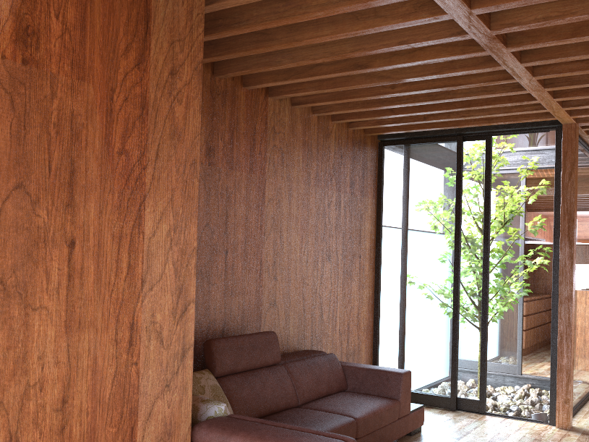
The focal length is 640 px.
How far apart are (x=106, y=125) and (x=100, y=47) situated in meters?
0.25

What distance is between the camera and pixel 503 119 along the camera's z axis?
15.9 feet

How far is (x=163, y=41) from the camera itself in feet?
7.75

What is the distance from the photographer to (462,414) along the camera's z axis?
200 inches

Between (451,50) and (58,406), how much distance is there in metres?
2.53

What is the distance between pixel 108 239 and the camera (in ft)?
7.02

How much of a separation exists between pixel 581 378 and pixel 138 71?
4.88 meters

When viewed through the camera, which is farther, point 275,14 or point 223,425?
point 275,14

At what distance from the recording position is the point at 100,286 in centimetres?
211

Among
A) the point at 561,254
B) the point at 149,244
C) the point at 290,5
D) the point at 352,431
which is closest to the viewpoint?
the point at 149,244

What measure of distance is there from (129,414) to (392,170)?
389 centimetres

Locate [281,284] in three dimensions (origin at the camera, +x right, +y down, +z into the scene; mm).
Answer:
(-90, 443, 4446)

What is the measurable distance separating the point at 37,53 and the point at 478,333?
13.8 ft

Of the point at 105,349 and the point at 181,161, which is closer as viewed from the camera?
the point at 105,349

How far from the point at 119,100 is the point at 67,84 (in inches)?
8.1

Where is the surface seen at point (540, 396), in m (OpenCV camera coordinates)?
(2.53, 1.80, 6.45)

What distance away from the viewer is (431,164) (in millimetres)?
5451

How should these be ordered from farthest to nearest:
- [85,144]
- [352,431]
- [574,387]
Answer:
[574,387]
[352,431]
[85,144]

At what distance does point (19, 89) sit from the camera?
74.1 inches

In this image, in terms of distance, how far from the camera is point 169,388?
236cm

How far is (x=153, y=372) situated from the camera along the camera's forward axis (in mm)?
2299

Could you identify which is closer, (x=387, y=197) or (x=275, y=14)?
(x=275, y=14)

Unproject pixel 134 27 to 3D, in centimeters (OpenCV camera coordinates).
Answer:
(-55, -66, 225)
